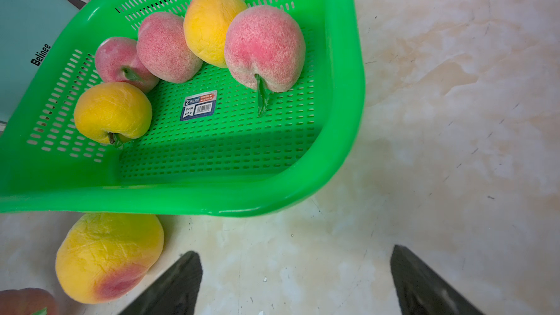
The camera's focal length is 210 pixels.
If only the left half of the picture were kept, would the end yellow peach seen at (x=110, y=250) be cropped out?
no
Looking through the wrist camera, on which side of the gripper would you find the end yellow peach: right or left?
left
